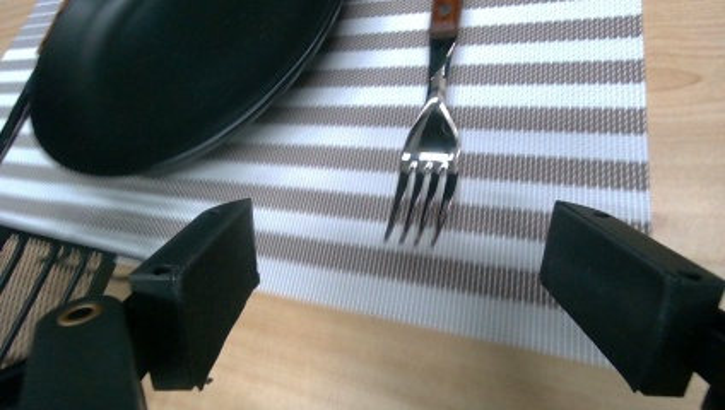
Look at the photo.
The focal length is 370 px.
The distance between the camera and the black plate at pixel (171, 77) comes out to 8.6 inches.
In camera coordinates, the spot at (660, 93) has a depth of 5.4 inches.
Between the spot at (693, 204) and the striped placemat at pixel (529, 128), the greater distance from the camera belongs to the striped placemat at pixel (529, 128).
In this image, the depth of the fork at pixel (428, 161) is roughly 6.1 inches.
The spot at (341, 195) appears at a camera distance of 6.5 inches.
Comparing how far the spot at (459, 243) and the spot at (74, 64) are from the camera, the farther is the spot at (74, 64).
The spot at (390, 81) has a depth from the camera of 7.0 inches.
